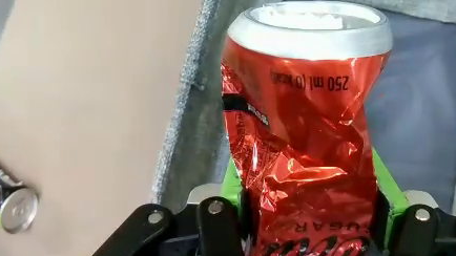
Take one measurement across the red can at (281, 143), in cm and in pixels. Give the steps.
Actual span ≈ 4.5 cm
Edge pixels: (229, 139), (371, 151)
Span in the image = √((371 - 229)² + (151 - 139)²) = 143 px
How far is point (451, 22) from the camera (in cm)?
31.8
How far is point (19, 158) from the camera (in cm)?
30.8
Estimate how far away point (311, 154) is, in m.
0.11
